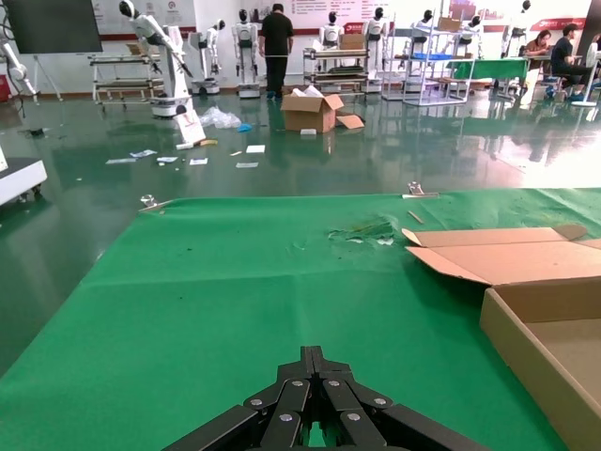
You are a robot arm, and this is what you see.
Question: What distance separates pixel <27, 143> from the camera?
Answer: Around 3.84m.

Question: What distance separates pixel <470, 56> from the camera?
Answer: Around 4.75m.

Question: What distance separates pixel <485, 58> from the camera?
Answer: Around 5.08m.

